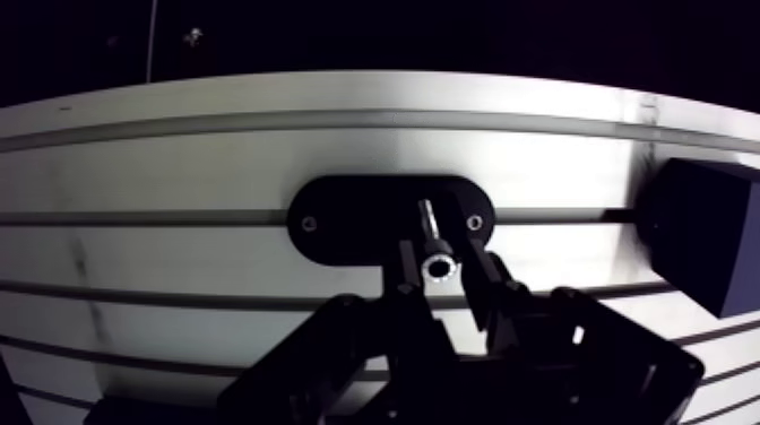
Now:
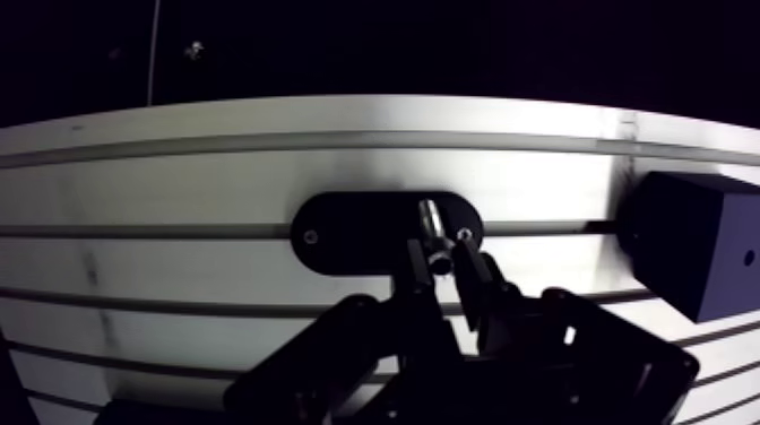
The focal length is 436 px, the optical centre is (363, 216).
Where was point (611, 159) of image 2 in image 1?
[630, 145]
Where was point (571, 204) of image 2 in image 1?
[588, 191]
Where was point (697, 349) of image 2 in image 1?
[716, 344]
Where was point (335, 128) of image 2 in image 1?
[337, 106]
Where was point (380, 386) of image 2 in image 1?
[382, 383]
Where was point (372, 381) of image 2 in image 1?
[370, 379]
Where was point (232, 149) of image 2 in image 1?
[227, 130]
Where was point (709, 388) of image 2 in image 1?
[725, 383]
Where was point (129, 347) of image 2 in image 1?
[120, 341]
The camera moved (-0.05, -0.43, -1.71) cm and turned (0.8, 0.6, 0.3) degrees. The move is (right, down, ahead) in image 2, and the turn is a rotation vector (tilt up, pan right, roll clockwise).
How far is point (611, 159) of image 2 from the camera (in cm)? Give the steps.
Same point in image 1: (630, 145)
Lens distortion: too large to triangulate
Depth ≈ 23.2 cm
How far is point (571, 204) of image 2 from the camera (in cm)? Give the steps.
Same point in image 1: (588, 191)
Lens distortion: too large to triangulate
Depth ≈ 23.9 cm
